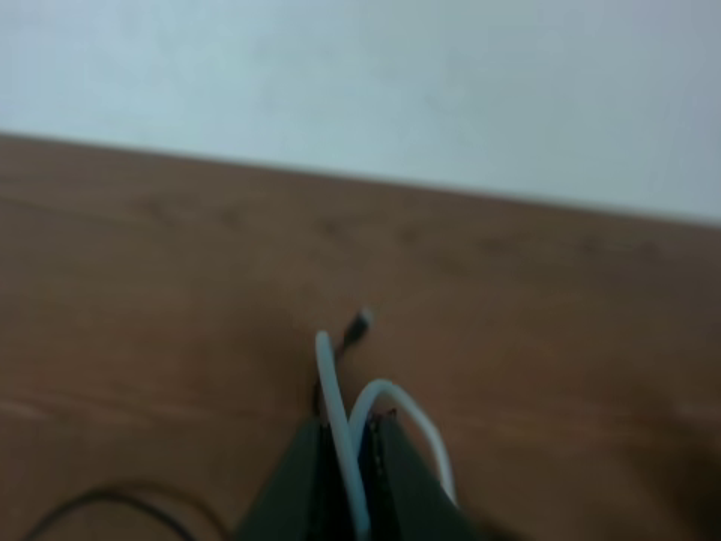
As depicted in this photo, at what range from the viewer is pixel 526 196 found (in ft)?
2.16

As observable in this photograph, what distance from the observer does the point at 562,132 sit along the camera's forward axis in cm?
60.4

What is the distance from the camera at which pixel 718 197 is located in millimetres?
689

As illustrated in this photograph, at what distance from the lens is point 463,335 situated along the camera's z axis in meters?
0.48

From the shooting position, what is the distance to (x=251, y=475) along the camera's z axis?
35.6 cm

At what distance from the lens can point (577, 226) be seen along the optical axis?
0.63 metres

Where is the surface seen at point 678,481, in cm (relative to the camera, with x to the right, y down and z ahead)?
(27.0, 18.0, 41.7)

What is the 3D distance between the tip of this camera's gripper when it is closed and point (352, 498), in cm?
1.9

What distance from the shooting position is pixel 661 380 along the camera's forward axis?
48.7 cm

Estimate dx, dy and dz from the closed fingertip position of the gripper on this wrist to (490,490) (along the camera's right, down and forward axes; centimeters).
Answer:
(10.5, 13.8, 28.6)

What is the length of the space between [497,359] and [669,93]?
383 mm

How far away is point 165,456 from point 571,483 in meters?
0.32

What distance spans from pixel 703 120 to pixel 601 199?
0.473 ft

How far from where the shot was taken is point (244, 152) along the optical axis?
0.60m

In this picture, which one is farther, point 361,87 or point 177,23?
point 361,87

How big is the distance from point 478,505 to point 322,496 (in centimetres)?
34.8

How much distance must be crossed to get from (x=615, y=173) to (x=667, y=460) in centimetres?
37.6

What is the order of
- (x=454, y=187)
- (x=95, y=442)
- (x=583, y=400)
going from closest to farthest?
(x=95, y=442)
(x=583, y=400)
(x=454, y=187)

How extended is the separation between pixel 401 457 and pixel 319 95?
53.2 centimetres

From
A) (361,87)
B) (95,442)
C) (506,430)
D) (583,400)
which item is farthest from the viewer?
(361,87)

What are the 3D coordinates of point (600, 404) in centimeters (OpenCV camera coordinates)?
(22.2, 12.5, 45.5)

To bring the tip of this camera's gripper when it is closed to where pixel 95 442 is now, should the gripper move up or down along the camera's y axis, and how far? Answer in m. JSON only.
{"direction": "down", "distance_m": 0.092}

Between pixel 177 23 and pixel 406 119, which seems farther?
pixel 406 119

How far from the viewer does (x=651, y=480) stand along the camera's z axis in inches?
16.28

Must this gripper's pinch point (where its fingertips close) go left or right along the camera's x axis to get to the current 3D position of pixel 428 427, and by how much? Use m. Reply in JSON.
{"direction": "right", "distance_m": 0.059}

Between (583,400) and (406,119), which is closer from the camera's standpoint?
(583,400)

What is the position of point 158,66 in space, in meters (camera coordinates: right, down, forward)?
(-0.218, -0.219, 0.517)
